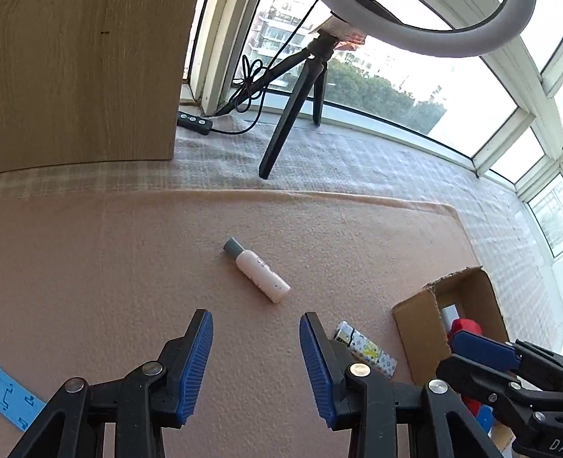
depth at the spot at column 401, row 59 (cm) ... 42.5
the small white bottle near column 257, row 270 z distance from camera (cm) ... 23.6
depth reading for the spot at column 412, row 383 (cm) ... 24.7
